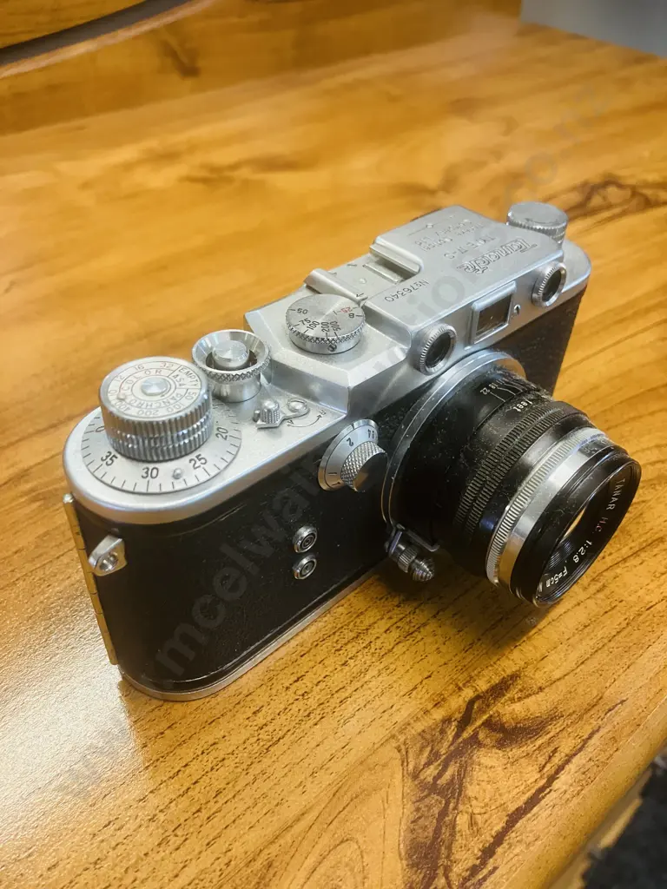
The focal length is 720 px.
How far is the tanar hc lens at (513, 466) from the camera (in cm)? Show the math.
Edges: (422, 421), (599, 555)
Physical size ≈ 4.6 cm
Size in the image = √((599 − 422)² + (555 − 421)²) = 222 px
Depth = focal length × physical size / size in the image = 720 × 4.6 / 222 = 14.9 cm
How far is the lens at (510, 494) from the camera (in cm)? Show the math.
Edges: (409, 415), (596, 559)
Physical size ≈ 4.9 cm
Size in the image = √((596 − 409)² + (559 − 415)²) = 236 px
Depth = focal length × physical size / size in the image = 720 × 4.9 / 236 = 14.9 cm
